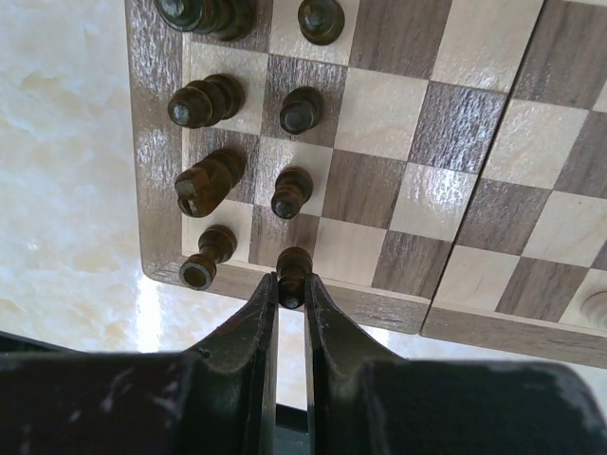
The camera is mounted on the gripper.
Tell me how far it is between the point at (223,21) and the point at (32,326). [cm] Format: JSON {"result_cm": 25.1}
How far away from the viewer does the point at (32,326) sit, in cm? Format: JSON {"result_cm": 25.4}
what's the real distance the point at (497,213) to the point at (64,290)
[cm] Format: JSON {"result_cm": 25.2}
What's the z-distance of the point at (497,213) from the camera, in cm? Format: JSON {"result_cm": 15.2}
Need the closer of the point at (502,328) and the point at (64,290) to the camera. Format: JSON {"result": "point at (502,328)"}
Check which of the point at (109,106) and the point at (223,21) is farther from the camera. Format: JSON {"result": "point at (109,106)"}
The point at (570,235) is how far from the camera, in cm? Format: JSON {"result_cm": 15.2}
